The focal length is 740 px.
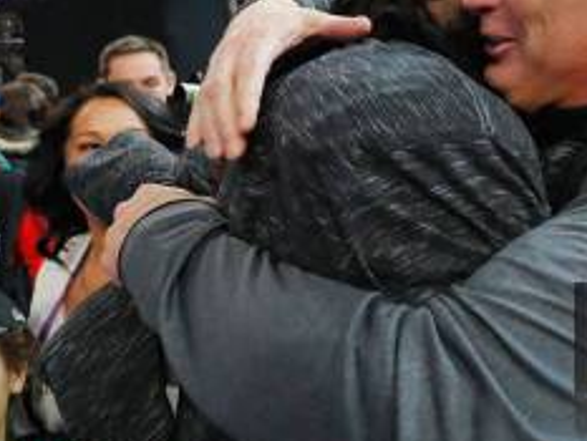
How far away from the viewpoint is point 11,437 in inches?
83.0

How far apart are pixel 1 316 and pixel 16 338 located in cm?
8

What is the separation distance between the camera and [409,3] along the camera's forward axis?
99 cm

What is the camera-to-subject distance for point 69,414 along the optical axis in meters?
0.95

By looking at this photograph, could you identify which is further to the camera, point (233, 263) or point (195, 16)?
point (195, 16)

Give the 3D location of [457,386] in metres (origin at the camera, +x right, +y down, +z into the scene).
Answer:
(0.15, 0.15, 0.65)

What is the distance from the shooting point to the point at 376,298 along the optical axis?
2.29ft

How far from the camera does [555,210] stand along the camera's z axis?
0.94 meters

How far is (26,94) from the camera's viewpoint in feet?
17.3

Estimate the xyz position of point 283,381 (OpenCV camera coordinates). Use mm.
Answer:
(-5, 146, 697)

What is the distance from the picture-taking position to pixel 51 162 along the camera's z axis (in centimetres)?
267

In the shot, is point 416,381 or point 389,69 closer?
point 416,381

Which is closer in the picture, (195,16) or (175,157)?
(175,157)

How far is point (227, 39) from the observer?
1037 mm

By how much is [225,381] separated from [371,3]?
0.55 m

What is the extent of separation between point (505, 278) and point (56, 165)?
2.22 metres

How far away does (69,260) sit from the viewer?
264 centimetres

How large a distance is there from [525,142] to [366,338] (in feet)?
0.95

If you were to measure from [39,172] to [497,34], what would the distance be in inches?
80.3

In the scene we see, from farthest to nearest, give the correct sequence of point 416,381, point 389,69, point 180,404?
1. point 180,404
2. point 389,69
3. point 416,381

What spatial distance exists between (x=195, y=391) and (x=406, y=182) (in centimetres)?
28

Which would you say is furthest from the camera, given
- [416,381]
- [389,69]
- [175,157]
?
[175,157]

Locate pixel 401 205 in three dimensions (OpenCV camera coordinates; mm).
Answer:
(108, -15, 718)
